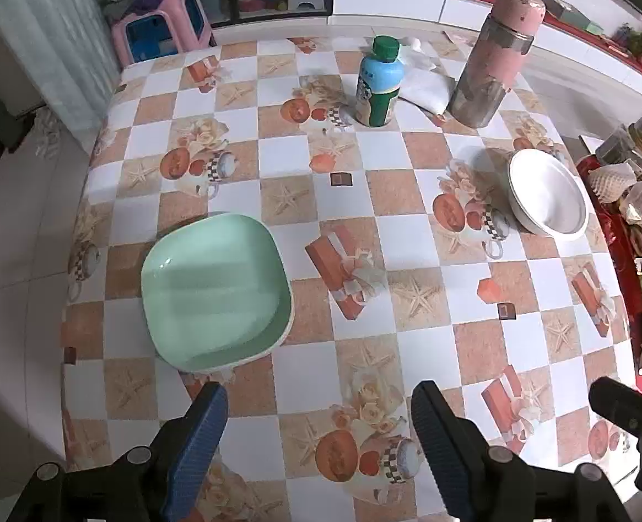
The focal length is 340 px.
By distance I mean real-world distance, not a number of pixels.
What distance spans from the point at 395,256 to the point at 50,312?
1086mm

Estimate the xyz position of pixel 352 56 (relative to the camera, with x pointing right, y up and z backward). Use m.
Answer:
(0.052, 0.337, -0.482)

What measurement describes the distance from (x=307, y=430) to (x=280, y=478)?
0.182 feet

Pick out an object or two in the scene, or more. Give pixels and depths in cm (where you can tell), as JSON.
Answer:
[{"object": "pink stool", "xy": [162, 25]}, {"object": "tall pink flask", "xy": [492, 63], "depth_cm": 32.7}, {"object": "green-capped bottle", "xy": [379, 82], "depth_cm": 34.7}, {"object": "pale green square plate", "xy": [217, 295], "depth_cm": 31.1}, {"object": "checked tablecloth", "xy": [437, 322], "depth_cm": 32.9}, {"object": "white cloth", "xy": [424, 85], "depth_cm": 42.2}]

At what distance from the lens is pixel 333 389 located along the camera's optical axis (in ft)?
0.987

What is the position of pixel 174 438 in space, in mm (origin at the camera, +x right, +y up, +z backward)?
(-42, -49, -79)

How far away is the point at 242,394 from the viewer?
29.5cm

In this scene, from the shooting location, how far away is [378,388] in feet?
0.993

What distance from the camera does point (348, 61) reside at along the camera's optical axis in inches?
18.73

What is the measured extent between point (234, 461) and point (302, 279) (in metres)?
0.192

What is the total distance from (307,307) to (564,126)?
5.449 feet

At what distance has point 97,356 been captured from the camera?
294 mm

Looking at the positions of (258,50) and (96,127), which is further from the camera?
(96,127)

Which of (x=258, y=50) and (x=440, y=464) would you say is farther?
(x=258, y=50)

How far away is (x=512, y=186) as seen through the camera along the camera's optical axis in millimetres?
340

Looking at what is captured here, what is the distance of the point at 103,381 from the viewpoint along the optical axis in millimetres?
285

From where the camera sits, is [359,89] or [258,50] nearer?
[359,89]

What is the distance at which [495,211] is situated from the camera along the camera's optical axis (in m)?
0.383
